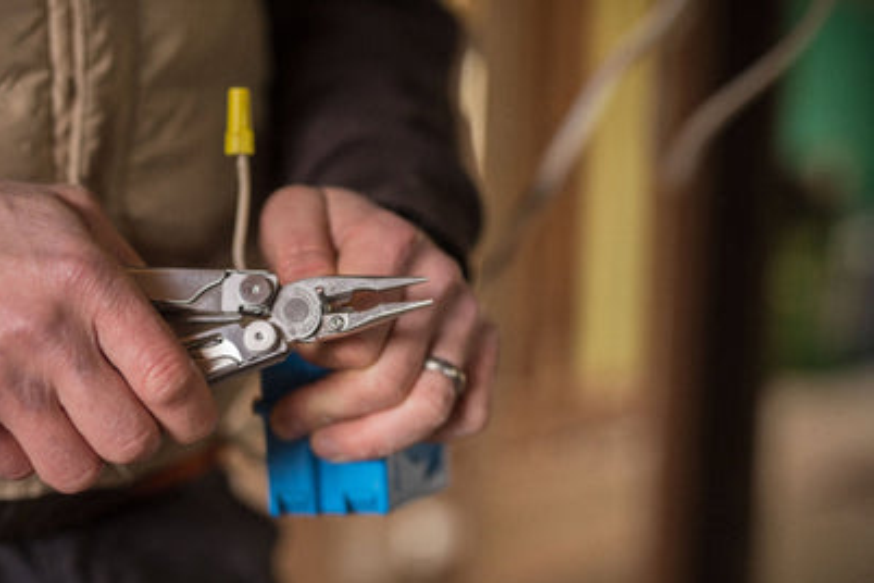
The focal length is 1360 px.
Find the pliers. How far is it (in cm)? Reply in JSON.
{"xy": [261, 312], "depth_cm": 46.7}
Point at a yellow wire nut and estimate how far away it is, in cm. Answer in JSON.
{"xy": [240, 125], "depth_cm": 51.2}
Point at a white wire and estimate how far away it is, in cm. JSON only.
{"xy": [242, 209], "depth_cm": 51.9}
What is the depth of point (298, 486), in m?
0.528
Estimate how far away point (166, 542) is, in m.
0.598
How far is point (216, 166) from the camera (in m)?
0.549
